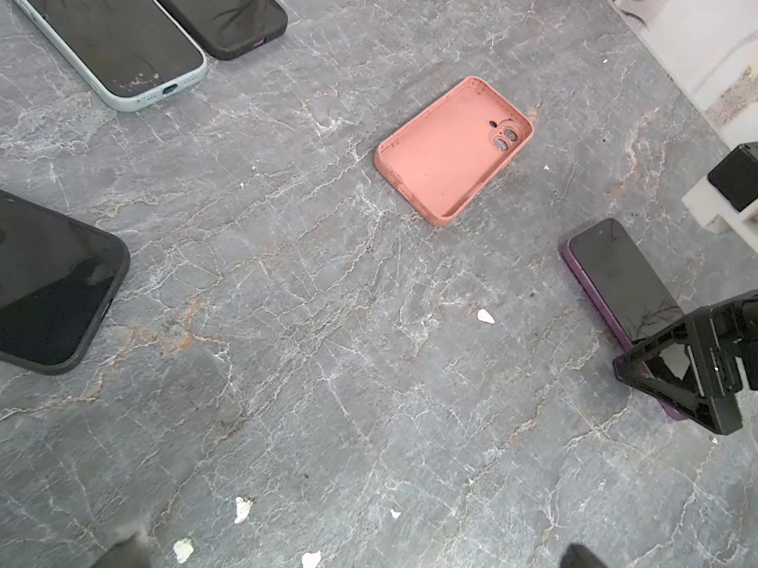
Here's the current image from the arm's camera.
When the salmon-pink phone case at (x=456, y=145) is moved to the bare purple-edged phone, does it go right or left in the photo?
right
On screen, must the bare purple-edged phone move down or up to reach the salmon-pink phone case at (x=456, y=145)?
up
